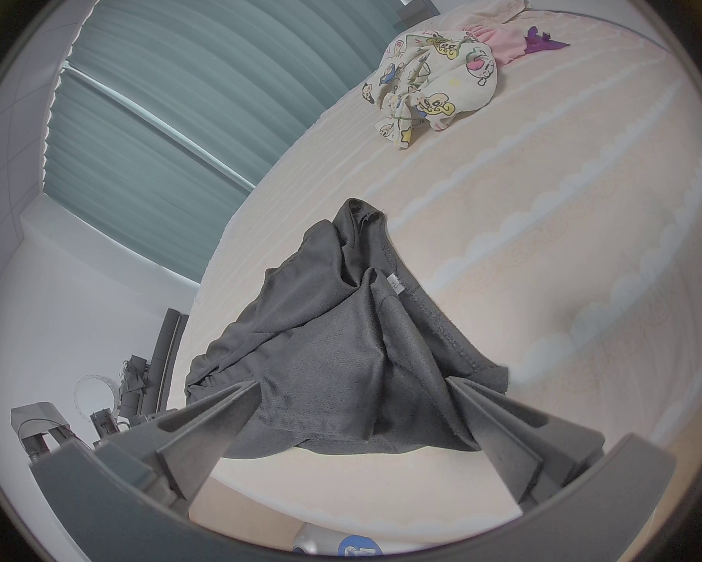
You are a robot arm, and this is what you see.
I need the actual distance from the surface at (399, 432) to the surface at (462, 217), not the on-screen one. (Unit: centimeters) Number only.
15.1

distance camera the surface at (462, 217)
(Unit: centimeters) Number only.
14.0

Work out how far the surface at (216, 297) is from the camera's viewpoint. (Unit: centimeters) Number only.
54.9

